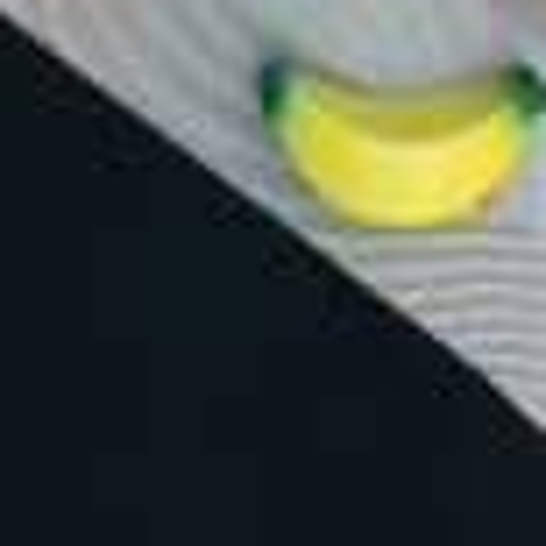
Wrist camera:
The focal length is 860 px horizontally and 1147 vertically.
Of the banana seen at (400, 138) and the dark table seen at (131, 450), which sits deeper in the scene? the dark table
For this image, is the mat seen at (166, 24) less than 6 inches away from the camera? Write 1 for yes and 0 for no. 0
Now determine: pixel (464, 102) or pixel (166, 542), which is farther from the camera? pixel (166, 542)
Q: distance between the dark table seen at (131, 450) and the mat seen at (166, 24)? 4.8 inches
